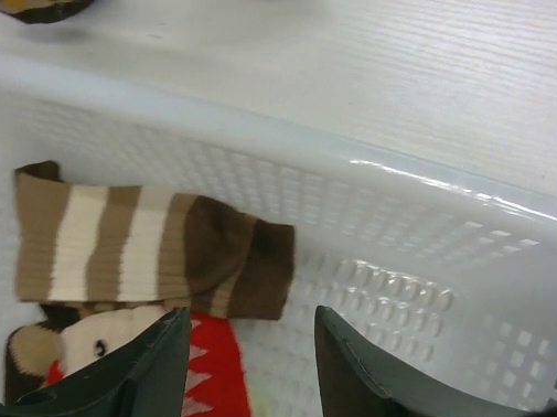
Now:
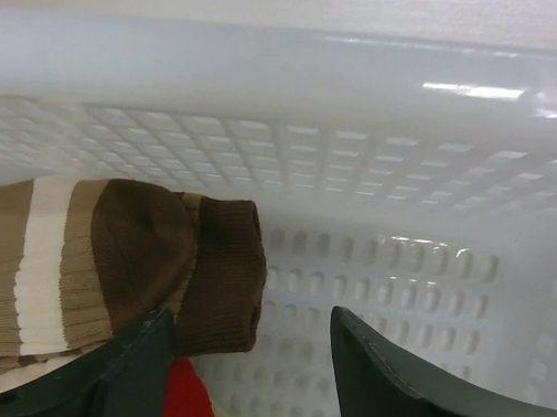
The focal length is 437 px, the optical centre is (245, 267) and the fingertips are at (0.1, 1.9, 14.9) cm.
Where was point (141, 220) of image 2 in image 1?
[216, 225]
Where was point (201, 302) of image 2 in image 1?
[248, 287]
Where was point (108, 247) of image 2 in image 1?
[194, 238]
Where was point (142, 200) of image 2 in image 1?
[218, 212]
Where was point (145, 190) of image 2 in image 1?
[220, 206]
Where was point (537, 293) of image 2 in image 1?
[475, 322]
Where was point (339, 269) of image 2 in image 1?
[343, 286]
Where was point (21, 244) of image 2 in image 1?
[128, 227]
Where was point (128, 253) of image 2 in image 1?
[205, 245]
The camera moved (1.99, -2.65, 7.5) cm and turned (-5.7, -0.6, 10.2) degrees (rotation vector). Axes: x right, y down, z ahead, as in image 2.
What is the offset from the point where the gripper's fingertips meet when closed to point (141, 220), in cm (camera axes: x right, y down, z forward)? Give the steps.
Same point in image 1: (216, 225)
Lens distortion: small
Corrected for the turn = (216, 225) rotated by (5.7, 0.6, -10.2) degrees = (209, 186)
Parallax in x = 209 − 141 = 68 px
Pixels from centre = 209 − 245 = -36 px
Depth = (focal length × move right − pixels from centre × move ahead) ÷ parallax = (437 × 1.99 − (-36) × 7.5) ÷ 68 = (869.63 − (-270)) ÷ 68 = 1139.63 ÷ 68 = 16.8 cm
Right of the camera = (x − centre x) × depth ÷ focal length = (141 − 245) × 16.8 ÷ 437 = -4.0 cm
Down from the camera = (y − centre y) × depth ÷ focal length = (220 − 267) × 16.8 ÷ 437 = -1.8 cm
From the fingertips = (right, down, depth) − fingertips = (-4.0, -1.8, 16.8) − (0.1, 1.9, 14.9) = (-4.1, -3.7, 1.9) cm
Between the fingers? no
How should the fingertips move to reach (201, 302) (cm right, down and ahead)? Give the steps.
Same point in image 1: (248, 287)
Lens distortion: small
Corrected for the turn = (248, 287) rotated by (5.7, 0.6, -10.2) degrees = (252, 242)
Parallax in y = 242 − 302 = -60 px
Pixels from centre = 242 − 267 = -25 px
Depth = (focal length × move down − pixels from centre × move ahead) ÷ parallax = (437 × (-2.65) − (-25) × 7.5) ÷ (-60) = (-1158.05 − (-187.5)) ÷ (-60) = -970.55 ÷ (-60) = 16.2 cm
Right of the camera = (x − centre x) × depth ÷ focal length = (201 − 245) × 16.2 ÷ 437 = -1.6 cm
Down from the camera = (y − centre y) × depth ÷ focal length = (302 − 267) × 16.2 ÷ 437 = 1.3 cm
From the fingertips = (right, down, depth) − fingertips = (-1.6, 1.3, 16.2) − (0.1, 1.9, 14.9) = (-1.7, -0.6, 1.3) cm
Between the fingers? maybe
